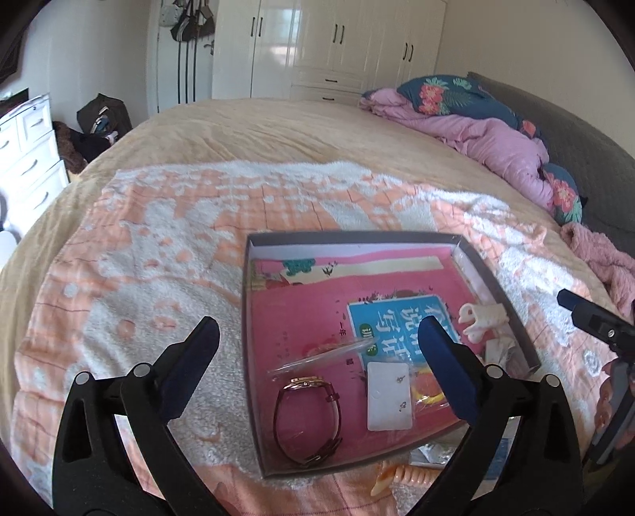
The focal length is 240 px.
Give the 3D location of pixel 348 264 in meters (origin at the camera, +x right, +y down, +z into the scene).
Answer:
(0.038, 0.013, 0.291)

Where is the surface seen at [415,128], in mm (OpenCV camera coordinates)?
(561, -713, 1181)

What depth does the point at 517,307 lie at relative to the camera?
26.7 centimetres

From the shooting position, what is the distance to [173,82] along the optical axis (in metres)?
2.048

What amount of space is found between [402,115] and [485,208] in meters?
0.984

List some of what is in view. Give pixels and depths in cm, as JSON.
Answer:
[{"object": "tray", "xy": [254, 397], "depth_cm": 14.9}, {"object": "blanket", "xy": [139, 278], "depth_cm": 22.7}, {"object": "watch", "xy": [308, 421], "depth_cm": 15.5}, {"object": "white card", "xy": [388, 397], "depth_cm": 17.2}]

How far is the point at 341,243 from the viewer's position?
0.287 metres

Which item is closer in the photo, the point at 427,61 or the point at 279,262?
the point at 279,262

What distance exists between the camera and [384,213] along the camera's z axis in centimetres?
39.2

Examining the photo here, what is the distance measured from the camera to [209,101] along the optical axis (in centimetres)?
112.4

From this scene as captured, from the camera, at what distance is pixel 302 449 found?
0.135 m

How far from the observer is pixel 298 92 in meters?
2.075

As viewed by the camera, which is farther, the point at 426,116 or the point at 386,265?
the point at 426,116

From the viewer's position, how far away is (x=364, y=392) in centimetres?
18.1

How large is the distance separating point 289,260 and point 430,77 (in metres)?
1.315

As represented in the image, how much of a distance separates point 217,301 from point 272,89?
246.3cm

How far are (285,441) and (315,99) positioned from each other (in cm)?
264.2
